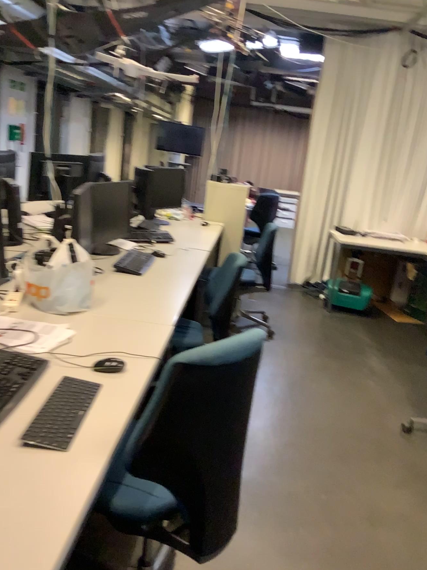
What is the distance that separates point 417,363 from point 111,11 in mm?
3362

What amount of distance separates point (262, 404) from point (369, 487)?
0.83m

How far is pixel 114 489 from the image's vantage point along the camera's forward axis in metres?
1.38

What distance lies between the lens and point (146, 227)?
144 inches

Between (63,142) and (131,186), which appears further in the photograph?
(63,142)

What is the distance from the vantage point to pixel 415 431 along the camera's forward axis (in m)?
2.94

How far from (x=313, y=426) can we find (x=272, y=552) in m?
1.03

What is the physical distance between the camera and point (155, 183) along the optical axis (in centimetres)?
452

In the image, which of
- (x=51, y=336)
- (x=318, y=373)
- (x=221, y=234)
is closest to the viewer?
(x=51, y=336)

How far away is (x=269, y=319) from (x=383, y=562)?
2.80 meters

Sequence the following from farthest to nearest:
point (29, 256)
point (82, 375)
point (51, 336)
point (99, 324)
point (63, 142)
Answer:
point (63, 142)
point (29, 256)
point (99, 324)
point (51, 336)
point (82, 375)

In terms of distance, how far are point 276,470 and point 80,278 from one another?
1277 millimetres

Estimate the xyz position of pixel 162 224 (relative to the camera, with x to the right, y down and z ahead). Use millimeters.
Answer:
(-404, -479, 4121)

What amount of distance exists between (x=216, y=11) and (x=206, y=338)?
184 cm

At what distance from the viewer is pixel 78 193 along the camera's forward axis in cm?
238

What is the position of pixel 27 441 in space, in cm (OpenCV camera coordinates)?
(-43, 36, 119)

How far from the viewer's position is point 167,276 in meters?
2.81

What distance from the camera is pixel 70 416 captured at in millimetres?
1312

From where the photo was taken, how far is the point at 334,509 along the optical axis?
7.29 ft

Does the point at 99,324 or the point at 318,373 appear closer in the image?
the point at 99,324

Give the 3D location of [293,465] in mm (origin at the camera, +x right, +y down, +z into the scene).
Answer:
(389, 871, 2494)

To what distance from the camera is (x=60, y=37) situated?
3.50m

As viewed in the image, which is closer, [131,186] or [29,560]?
[29,560]
